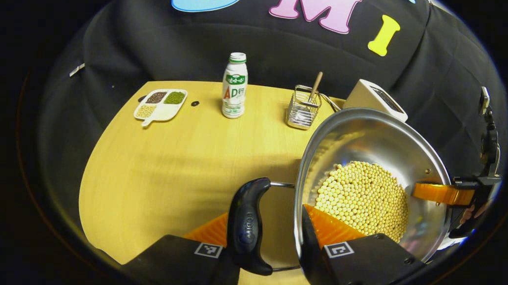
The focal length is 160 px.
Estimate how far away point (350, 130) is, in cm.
19.9
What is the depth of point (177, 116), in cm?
40.5
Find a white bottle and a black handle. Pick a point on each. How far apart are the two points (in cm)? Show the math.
White bottle: at (236, 73), depth ≈ 33.5 cm
Black handle: at (244, 229), depth ≈ 7.6 cm
Difference in the image plane ≈ 24.2 cm
Depth difference = 33.5 - 7.6 = 25.9 cm
Distance = sqrt(difference in the image plane^2 + depth difference^2) = sqrt(24.2^2 + 25.9^2) = 35.4 cm
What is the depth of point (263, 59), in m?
0.55
